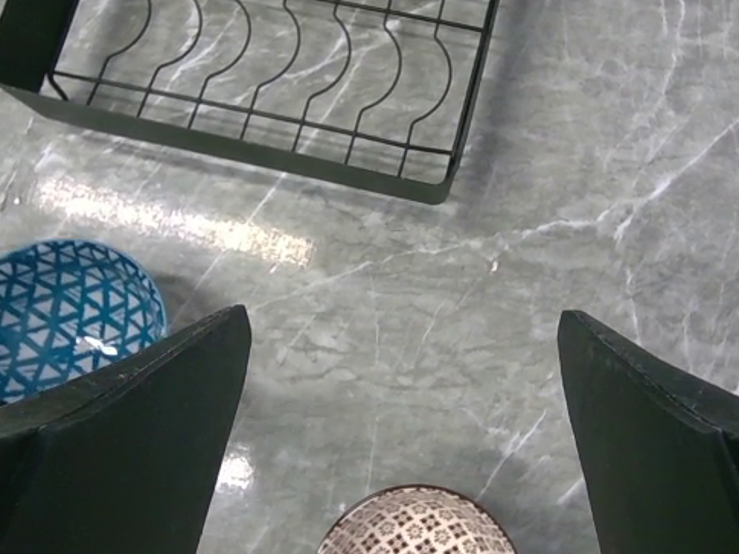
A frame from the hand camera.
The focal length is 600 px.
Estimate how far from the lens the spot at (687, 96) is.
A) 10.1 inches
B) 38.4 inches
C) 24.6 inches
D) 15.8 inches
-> D)
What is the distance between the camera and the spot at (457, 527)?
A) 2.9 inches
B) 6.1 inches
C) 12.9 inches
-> C)
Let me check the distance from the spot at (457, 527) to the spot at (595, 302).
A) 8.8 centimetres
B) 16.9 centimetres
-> B)
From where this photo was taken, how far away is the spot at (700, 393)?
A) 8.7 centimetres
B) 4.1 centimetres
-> A)
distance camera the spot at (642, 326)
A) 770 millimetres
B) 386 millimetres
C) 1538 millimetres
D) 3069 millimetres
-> B)
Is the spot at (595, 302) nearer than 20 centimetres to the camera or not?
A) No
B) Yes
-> A)
